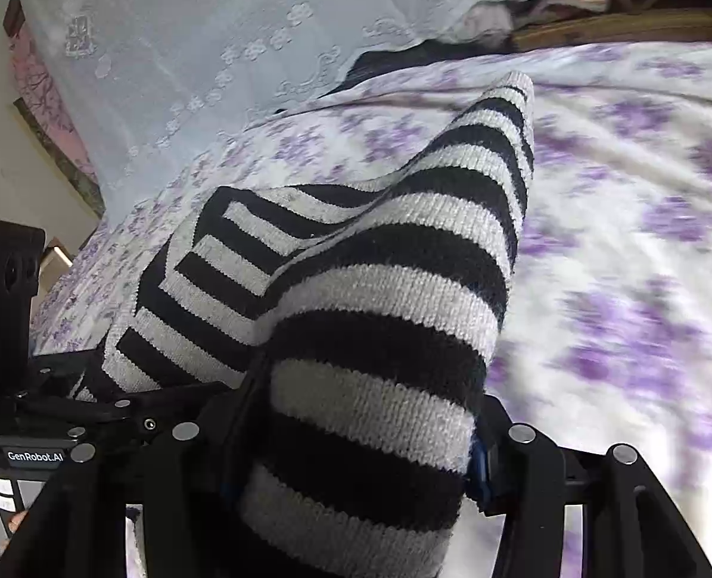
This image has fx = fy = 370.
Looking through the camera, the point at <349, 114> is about 435 mm away.
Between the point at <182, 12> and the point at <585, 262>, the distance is 803 mm.
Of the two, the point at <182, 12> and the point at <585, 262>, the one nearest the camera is the point at <585, 262>.
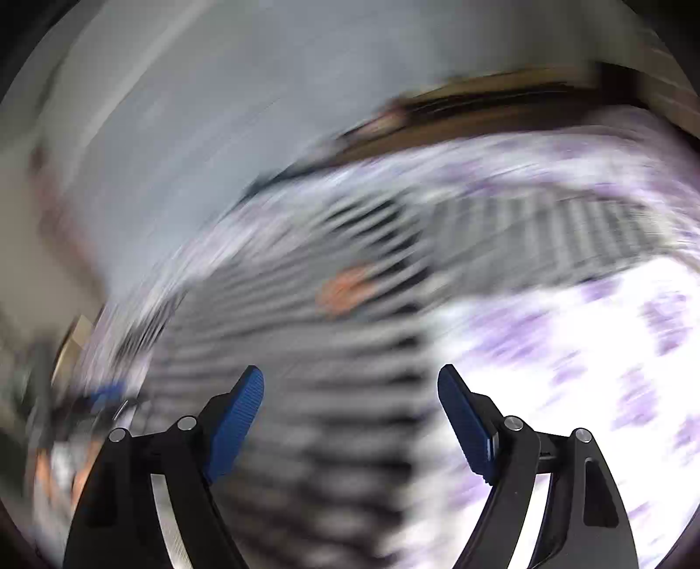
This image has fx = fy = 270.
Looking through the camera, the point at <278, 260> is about 360 mm away.
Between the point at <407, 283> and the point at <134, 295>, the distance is 919 mm.
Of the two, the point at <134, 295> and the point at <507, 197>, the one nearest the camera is the point at <507, 197>.
